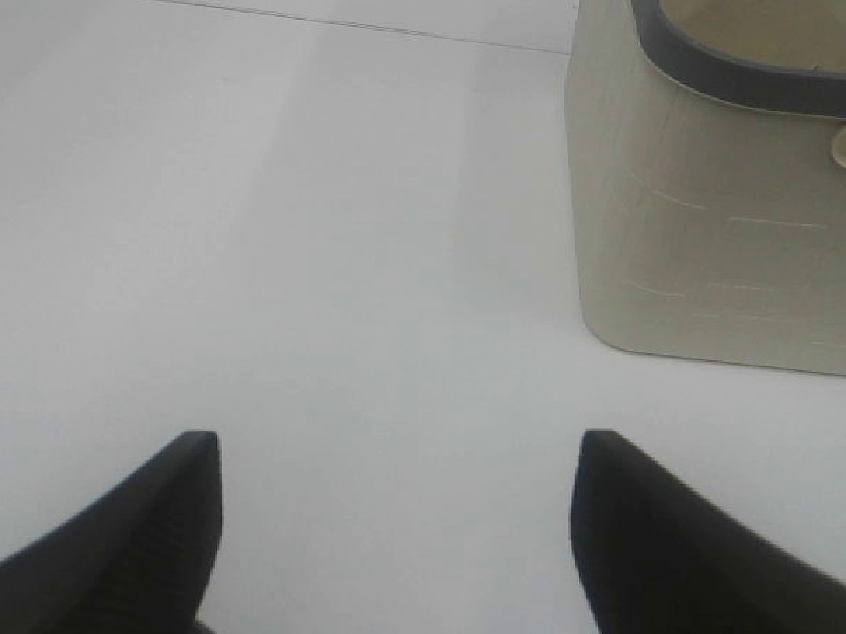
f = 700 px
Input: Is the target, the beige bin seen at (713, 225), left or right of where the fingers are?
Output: Hmm, right.
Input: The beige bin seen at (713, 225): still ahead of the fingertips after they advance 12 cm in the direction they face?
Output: Yep.
